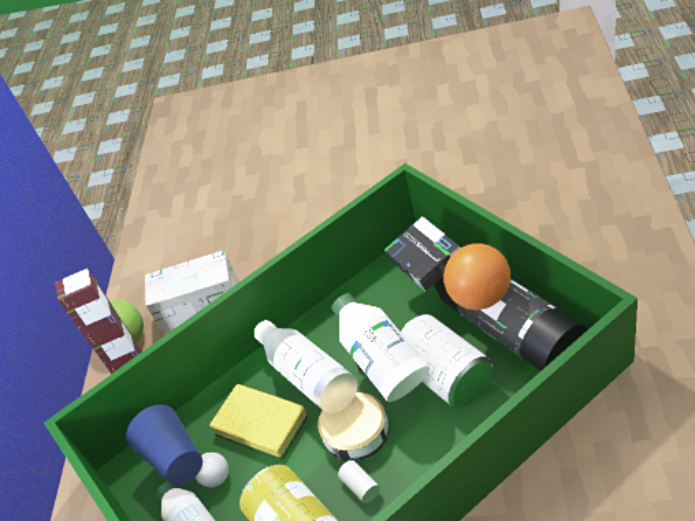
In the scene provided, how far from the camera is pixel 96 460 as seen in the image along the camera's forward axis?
106.0 cm

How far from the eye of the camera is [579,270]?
97.2 centimetres

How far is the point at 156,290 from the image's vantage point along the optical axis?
117.2 centimetres

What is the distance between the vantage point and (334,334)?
3.747 ft

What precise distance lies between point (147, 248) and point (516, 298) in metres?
0.654

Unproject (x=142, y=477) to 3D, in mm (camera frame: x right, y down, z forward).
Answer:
(-265, 282, 1044)

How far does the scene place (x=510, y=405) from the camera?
2.833ft

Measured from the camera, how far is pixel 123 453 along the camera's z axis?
107.8 cm

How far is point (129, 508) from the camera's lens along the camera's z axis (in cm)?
101.7

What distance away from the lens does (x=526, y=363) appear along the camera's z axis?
103.8 centimetres

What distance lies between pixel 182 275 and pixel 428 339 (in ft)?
1.283

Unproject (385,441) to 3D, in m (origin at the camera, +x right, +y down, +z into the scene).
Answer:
(0.046, 0.222, 0.995)

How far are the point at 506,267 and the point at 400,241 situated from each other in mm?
173

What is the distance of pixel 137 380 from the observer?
104.0 centimetres

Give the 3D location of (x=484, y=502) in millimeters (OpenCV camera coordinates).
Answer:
(157, 276, 921)
